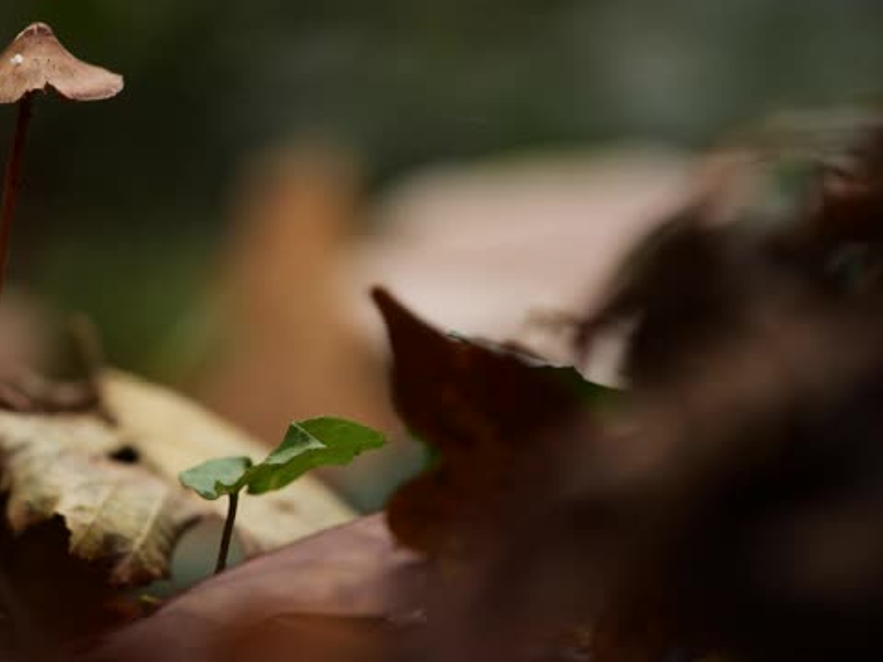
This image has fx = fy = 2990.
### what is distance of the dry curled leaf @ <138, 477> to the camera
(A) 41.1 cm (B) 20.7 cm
A

